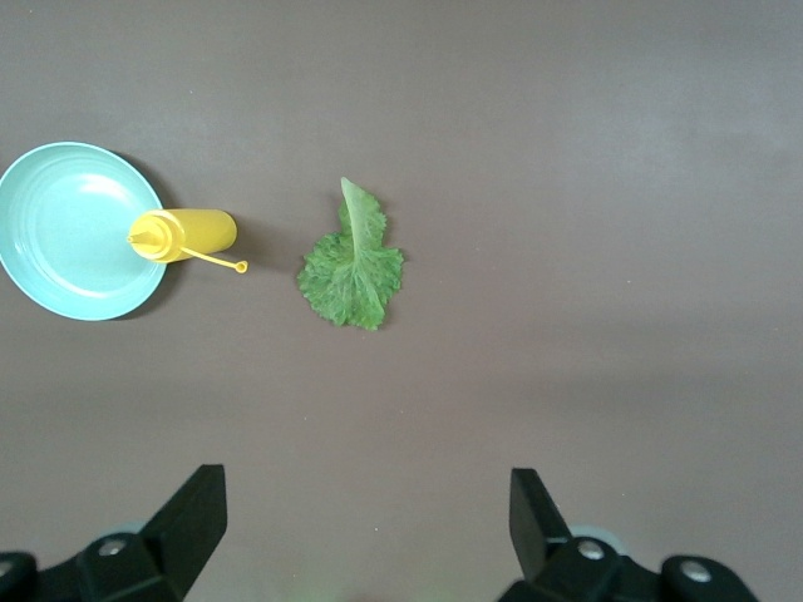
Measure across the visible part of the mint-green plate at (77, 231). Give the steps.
Physical size: about 19.7 cm
Edge pixels: (82, 144), (82, 319)
Size in pixels = 319 - 144 = 175 px
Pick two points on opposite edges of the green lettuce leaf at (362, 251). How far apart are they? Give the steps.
Physical size: about 14.4 cm
Edge pixels: (330, 320), (382, 209)
Size in pixels = sqrt((382 - 330)^2 + (320 - 209)^2) = 123 px
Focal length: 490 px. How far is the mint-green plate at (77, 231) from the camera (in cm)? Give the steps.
Distance from the camera = focal length * physical size / size in pixels = 490 * 19.7 / 175 = 55.2 cm
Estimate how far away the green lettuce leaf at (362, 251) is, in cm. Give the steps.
Distance from the camera = focal length * physical size / size in pixels = 490 * 14.4 / 123 = 57.4 cm
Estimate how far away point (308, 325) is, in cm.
58.6
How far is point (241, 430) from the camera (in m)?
0.61
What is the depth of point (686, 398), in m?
0.60
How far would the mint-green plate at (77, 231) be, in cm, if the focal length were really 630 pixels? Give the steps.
Distance from the camera = focal length * physical size / size in pixels = 630 * 19.7 / 175 = 70.9 cm
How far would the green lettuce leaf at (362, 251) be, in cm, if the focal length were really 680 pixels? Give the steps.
Distance from the camera = focal length * physical size / size in pixels = 680 * 14.4 / 123 = 79.6 cm
